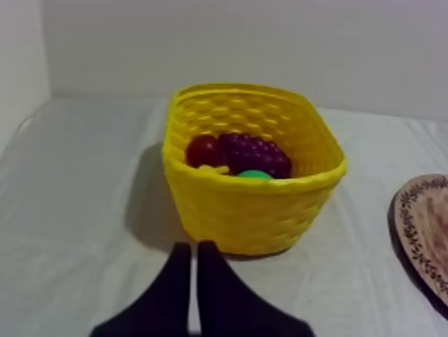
- width of the yellow basket located at 243,215 in scene: 17.0 centimeters.
- width of the small red fruit located at 203,150 in scene: 4.7 centimeters.
- farther object (the small red fruit located at 203,150 | the round wooden board located at 422,261): The small red fruit.
- the grey-white cloth located at 46,224 camera depth: 40.0 centimeters.
- d(the small red fruit located at 203,150, the grey-white cloth located at 46,224): 22.7 centimeters.
- camera range to the yellow basket located at 243,215: 30.9 centimeters.
